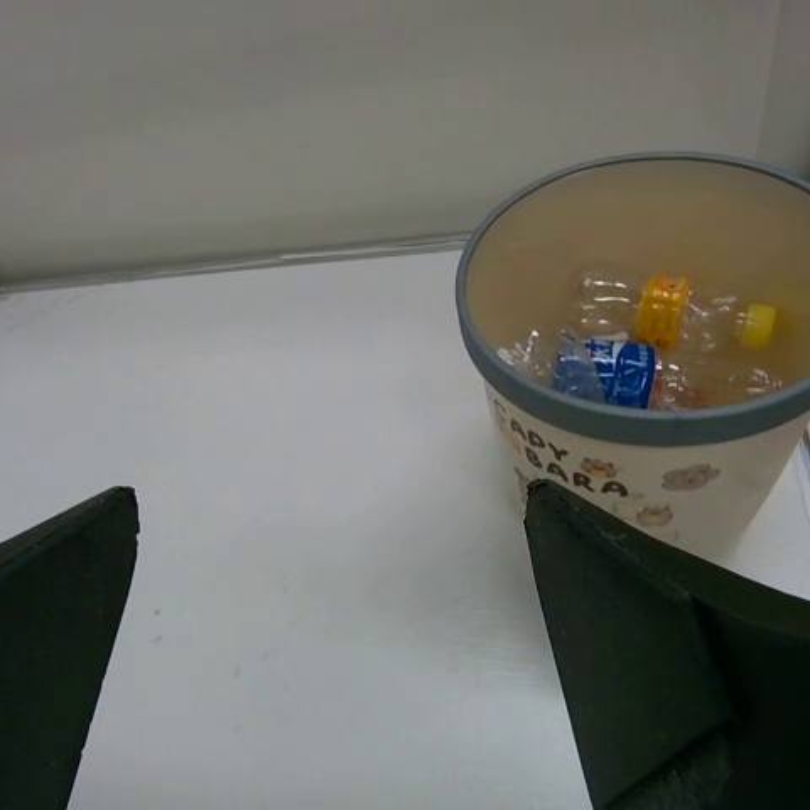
**Question:** Before the grasp: does the bottle located at <667, 313> fit within a 3 centimeters grip aperture?
1. No 2. Yes
**Answer:** 1

**Question:** How distant is the bin located at <739, 226> from the bottle located at <667, 313>?
1. 3.5 centimeters 2. 1.7 centimeters 3. 7.4 centimeters 4. 15.5 centimeters
**Answer:** 3

**Question:** Could you estimate how far the bottle located at <667, 313> is from the camera?
1. 32.7 centimeters 2. 48.9 centimeters 3. 73.3 centimeters
**Answer:** 2

**Question:** From end to end, how long is the bottle located at <667, 313>?
1. 27.2 centimeters 2. 14.5 centimeters
**Answer:** 2

